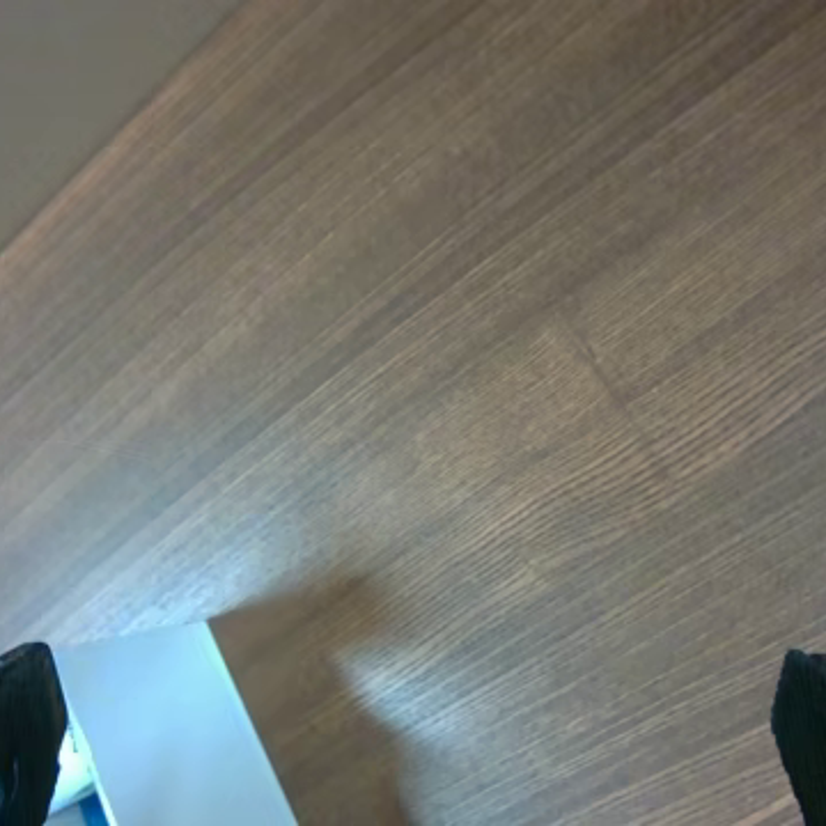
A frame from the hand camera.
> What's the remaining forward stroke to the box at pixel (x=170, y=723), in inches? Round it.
The box at pixel (x=170, y=723): 7 in.
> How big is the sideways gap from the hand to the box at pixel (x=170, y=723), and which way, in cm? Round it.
For the box at pixel (x=170, y=723): 12 cm to the left.
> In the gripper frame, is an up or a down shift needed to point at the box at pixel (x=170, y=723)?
To aim directly at the box at pixel (x=170, y=723), the end effector must shift, in its own frame, down.
